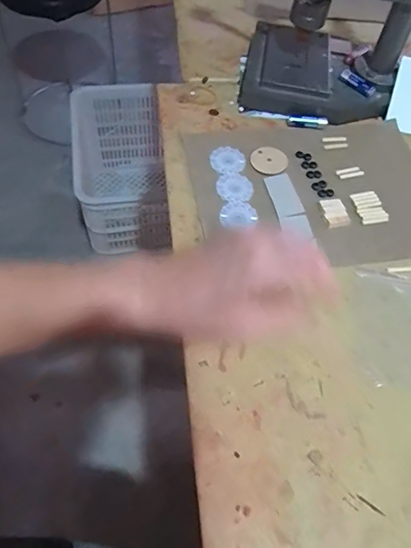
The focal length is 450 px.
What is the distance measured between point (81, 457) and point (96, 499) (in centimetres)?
9.2

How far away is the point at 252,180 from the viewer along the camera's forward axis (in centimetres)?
49.3

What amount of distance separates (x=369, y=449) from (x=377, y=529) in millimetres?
53

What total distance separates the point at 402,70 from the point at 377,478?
0.47 metres

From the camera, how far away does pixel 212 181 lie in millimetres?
485

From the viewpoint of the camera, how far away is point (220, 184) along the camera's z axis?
48.1cm

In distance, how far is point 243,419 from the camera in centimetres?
35.9

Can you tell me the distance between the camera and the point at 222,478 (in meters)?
0.33

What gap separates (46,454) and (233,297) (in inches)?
34.24

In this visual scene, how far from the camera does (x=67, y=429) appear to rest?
1.05 m

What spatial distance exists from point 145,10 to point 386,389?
2.08m

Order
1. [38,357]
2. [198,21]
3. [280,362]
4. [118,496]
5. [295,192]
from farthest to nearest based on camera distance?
[38,357], [118,496], [198,21], [295,192], [280,362]

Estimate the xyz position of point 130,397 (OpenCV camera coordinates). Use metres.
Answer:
(-0.177, 0.289, 1.090)

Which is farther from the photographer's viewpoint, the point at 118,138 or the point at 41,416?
the point at 118,138

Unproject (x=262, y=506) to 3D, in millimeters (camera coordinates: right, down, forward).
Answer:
(40, 164, 327)

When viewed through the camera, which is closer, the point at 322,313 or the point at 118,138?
the point at 322,313

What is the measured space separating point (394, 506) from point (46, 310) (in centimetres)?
28.9

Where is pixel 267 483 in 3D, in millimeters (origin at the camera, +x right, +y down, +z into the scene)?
(45, 152, 336)

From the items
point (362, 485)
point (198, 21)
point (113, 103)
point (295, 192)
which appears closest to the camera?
point (362, 485)

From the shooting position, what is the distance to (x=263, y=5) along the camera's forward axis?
71.2 centimetres

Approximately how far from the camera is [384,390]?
0.38 meters

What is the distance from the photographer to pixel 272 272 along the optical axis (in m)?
0.30

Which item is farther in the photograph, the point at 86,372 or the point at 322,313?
the point at 86,372
